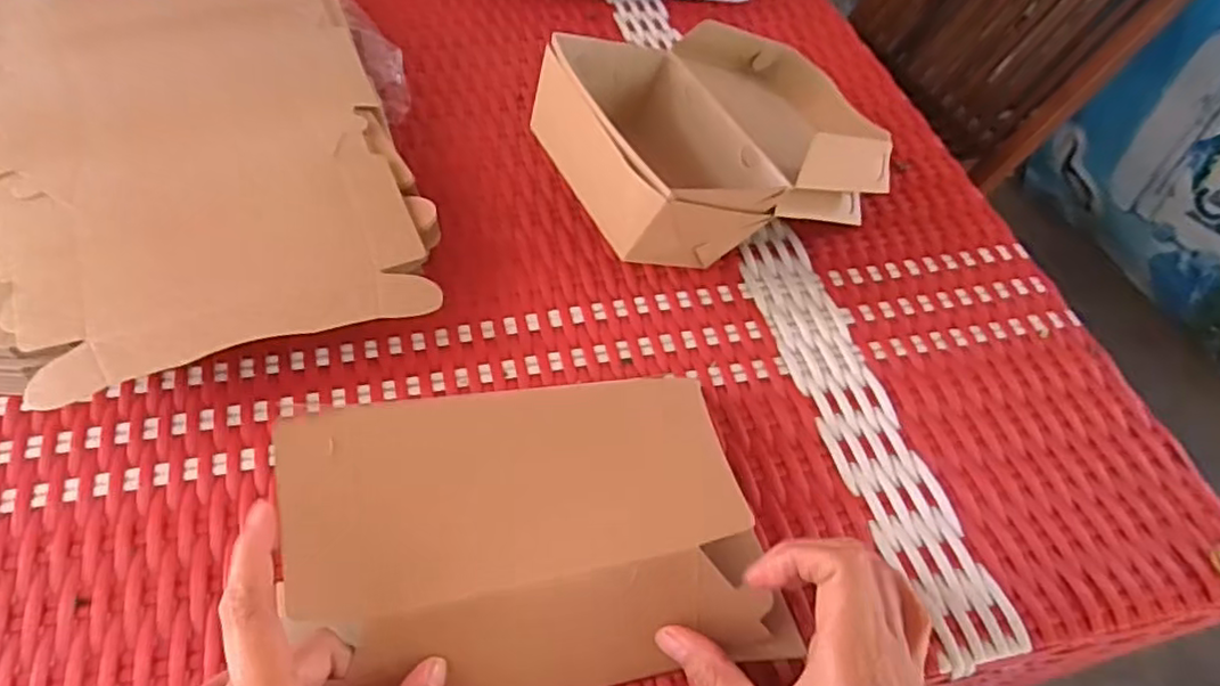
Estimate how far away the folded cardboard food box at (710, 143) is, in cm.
44.1
